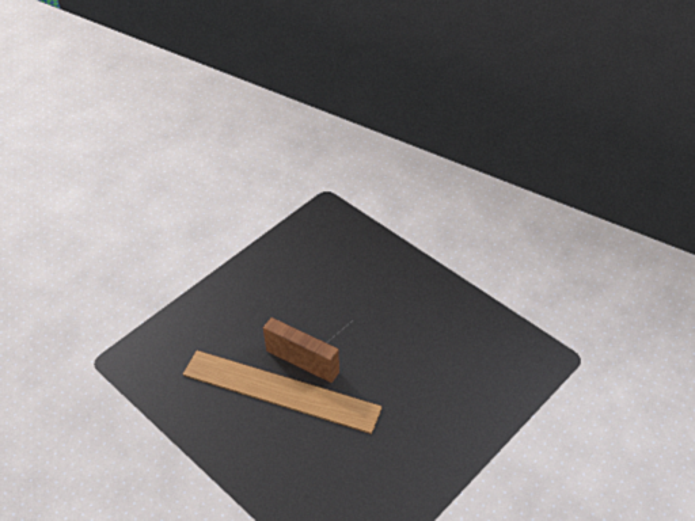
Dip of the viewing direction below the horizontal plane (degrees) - 49°
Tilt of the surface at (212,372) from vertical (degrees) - 90°
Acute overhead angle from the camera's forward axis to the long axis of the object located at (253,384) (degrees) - 68°
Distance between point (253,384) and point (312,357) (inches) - 2.7 inches
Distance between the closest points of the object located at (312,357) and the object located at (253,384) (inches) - 0.4 inches
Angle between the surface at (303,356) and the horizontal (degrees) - 90°
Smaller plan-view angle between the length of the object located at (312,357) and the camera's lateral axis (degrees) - 31°
